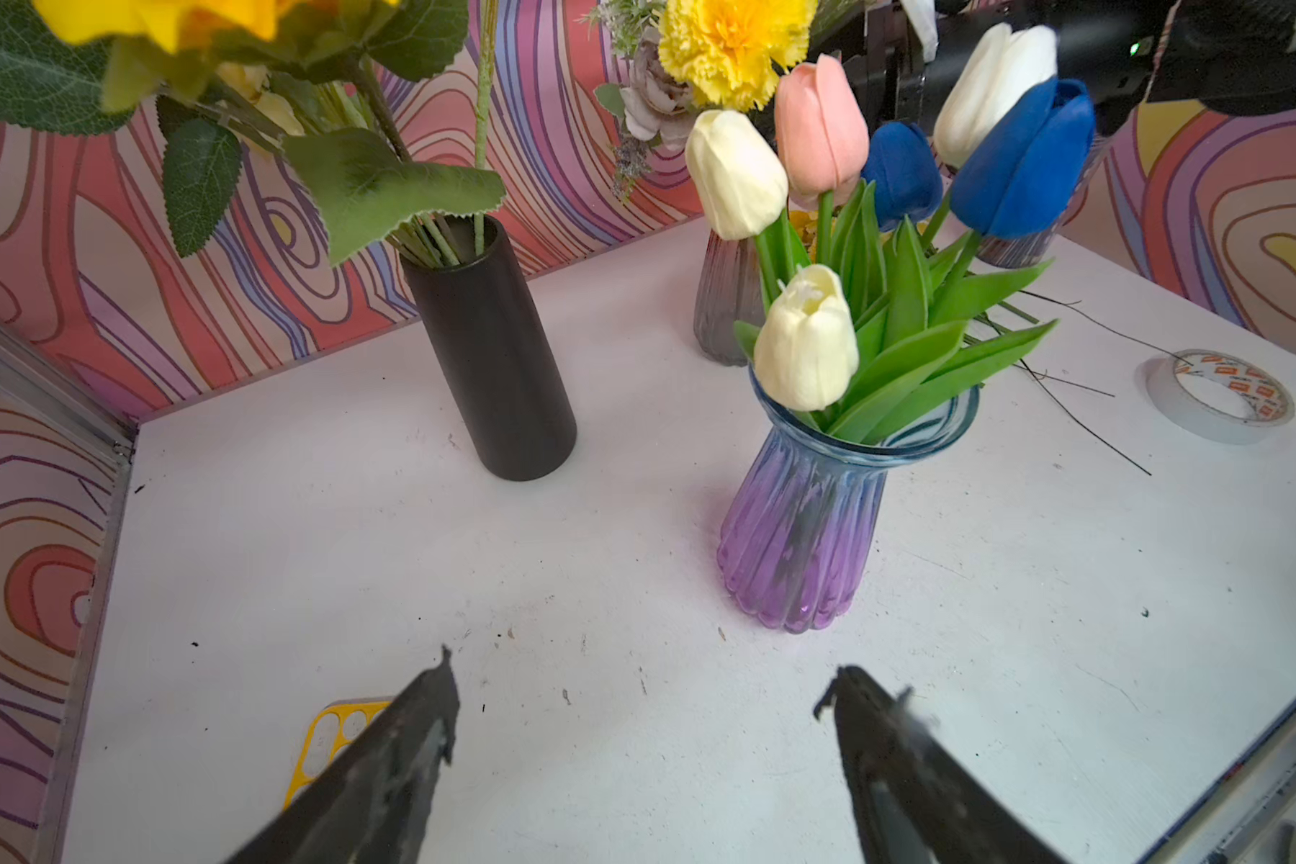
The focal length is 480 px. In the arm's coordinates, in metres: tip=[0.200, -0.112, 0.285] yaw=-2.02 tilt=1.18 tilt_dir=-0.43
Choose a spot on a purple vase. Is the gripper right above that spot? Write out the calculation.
Purple vase: pixel (795, 538)
Going straight down, the gripper lands at: (655, 817)
Offset right in the picture ≈ 0.087 m
Offset up in the picture ≈ 0.115 m
Picture right, in the arm's axes = (cos(yaw), sin(yaw)) = (cos(-2.02), sin(-2.02)) = (-0.434, -0.901)
Picture up, in the arm's axes = (-sin(yaw), cos(yaw)) = (0.901, -0.434)
Move = offset right × picture right + offset up × picture up = 0.087 × (-0.434, -0.901) + 0.115 × (0.901, -0.434) = (0.066, -0.128) m
Target = tip + move = (0.200, -0.112) + (0.066, -0.128) = (0.266, -0.240) m
Length of the move = √(0.066² + (-0.128)²) = 0.144 m
Lined up (within 0.02 m)? 0.144 ≥ 0.02, so no
